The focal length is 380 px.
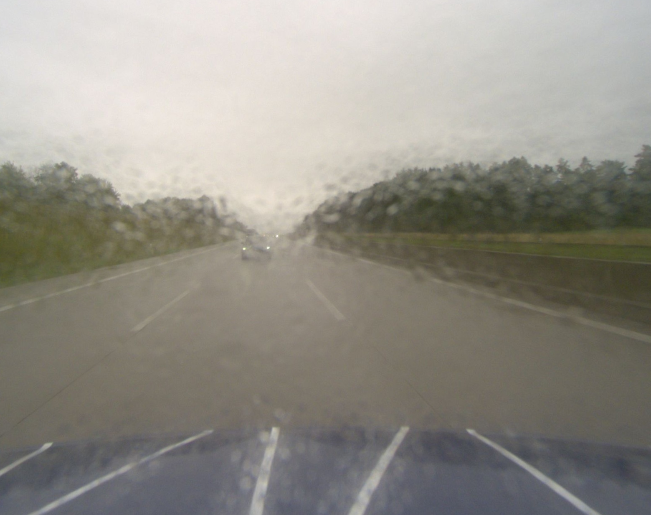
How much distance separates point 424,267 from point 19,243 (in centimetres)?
2291

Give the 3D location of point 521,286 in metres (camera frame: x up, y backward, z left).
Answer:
(-0.63, -9.26, -4.28)

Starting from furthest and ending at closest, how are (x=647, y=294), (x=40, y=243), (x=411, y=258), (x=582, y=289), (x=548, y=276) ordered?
(x=40, y=243) → (x=411, y=258) → (x=548, y=276) → (x=582, y=289) → (x=647, y=294)

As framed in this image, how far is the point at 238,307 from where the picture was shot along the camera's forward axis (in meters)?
8.65

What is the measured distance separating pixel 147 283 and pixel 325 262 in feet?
32.8

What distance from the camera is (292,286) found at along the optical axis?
1169 centimetres

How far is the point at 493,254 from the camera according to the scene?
1129 centimetres

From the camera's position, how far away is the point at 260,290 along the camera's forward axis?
36.2ft

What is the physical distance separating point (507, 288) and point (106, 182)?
5806 cm

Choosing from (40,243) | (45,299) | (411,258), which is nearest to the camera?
(45,299)

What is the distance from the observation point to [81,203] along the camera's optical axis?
4343 cm

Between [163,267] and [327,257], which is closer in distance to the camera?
[163,267]

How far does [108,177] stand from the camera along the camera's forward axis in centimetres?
5333

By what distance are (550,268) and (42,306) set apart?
38.7 feet

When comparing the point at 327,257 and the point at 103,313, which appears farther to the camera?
the point at 327,257

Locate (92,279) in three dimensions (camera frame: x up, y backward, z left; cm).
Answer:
(-91, -1474, 981)

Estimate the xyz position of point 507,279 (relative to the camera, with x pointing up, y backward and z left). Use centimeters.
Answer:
(-48, -974, -420)

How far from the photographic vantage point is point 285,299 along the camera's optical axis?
9401mm

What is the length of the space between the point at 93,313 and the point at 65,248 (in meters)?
19.4

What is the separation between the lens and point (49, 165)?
39346 mm

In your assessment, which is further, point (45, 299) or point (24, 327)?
point (45, 299)

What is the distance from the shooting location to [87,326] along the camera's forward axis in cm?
685

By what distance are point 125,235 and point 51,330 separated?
32562 mm
